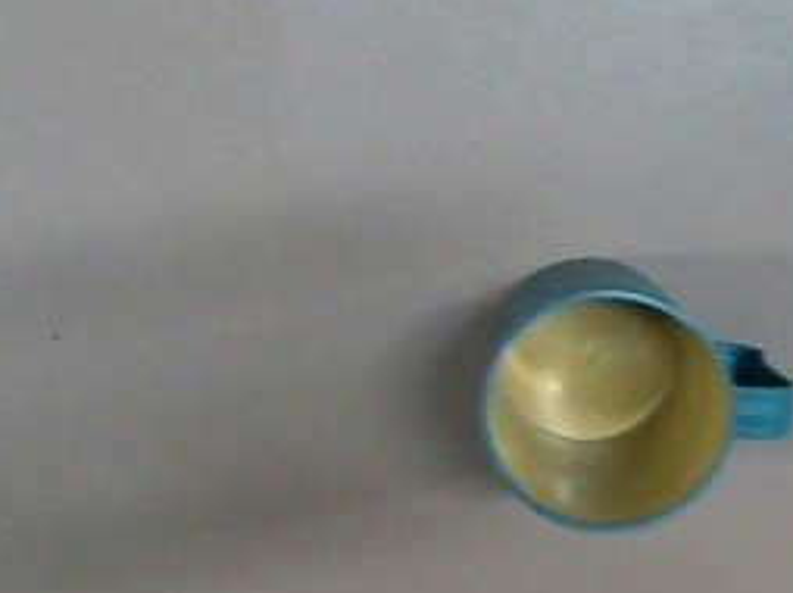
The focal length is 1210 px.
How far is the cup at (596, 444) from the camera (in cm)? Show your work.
True span ≈ 9.7 cm
Edges: (550, 516), (683, 312)
Span in pixels = sqrt((683 - 550)^2 + (516 - 312)^2) = 244 px
Depth = focal length * true span / span in pixels = 1210 * 9.7 / 244 = 48.1 cm
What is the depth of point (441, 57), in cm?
45.6
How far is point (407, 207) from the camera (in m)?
0.472
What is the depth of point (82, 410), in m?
0.496
